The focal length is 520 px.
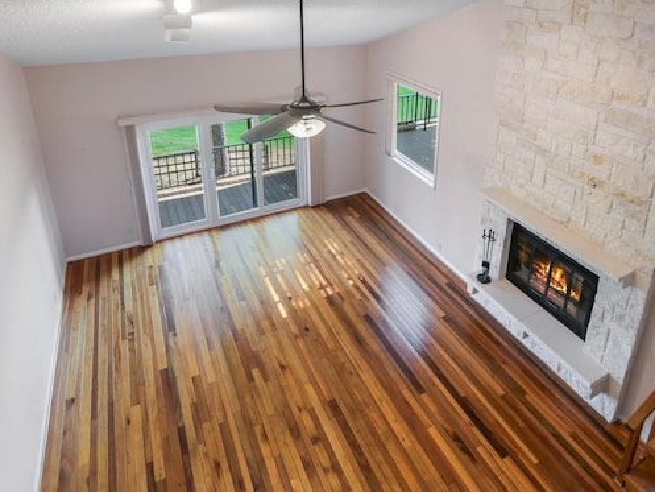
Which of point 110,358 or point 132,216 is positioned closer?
point 110,358

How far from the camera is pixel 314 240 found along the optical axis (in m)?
7.02

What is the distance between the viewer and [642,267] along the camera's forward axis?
3722mm

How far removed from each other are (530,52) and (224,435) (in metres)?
4.08

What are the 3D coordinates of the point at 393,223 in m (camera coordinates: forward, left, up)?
(7.39, -0.94, 0.31)

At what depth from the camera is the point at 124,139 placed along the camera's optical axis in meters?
6.37

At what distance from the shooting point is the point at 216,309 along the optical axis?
5698mm

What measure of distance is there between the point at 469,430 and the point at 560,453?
0.70m

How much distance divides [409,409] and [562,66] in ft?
10.0

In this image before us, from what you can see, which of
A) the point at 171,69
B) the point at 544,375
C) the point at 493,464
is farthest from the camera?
the point at 171,69

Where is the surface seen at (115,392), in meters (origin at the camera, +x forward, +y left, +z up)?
(4.65, 1.88, -1.30)

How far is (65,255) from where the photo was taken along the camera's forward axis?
21.7 ft

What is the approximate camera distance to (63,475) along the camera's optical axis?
12.8 feet

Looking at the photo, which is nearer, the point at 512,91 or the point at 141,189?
the point at 512,91

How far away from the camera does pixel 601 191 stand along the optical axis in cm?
398

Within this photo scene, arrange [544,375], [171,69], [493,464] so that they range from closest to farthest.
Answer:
[493,464] < [544,375] < [171,69]

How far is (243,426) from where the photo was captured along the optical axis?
4265 mm

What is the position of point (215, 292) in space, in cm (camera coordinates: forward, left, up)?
(599, 127, -53)

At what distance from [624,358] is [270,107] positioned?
3.32 metres

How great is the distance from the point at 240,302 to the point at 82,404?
1.86 meters

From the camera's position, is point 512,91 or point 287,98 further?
point 287,98

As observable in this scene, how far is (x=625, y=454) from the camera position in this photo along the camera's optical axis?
11.6ft

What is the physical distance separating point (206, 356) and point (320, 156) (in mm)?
3697
